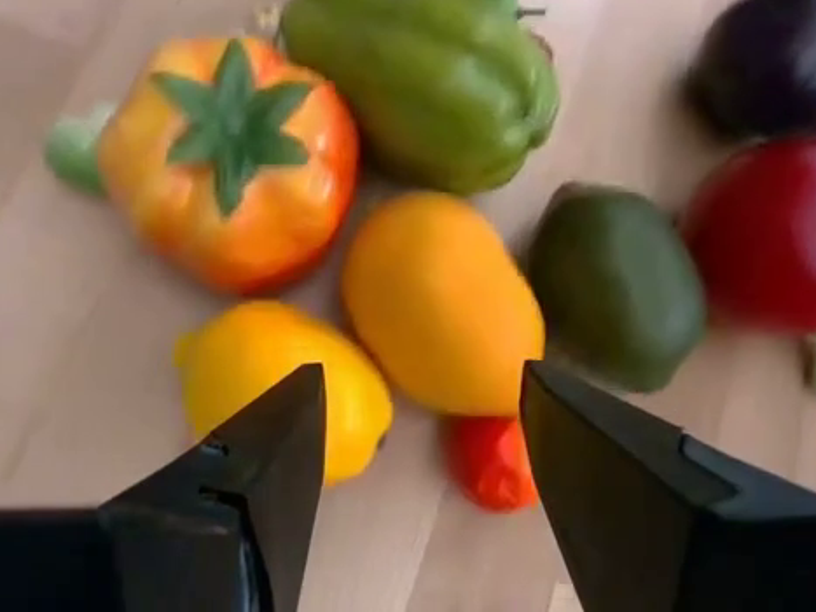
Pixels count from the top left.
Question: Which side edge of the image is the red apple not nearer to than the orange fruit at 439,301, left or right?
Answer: Left.

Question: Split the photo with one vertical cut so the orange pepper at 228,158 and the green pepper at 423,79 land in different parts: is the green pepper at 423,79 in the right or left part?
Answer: Right.

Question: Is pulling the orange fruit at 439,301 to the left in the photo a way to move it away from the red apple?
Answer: Yes.

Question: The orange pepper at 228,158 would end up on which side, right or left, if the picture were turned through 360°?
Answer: Left.

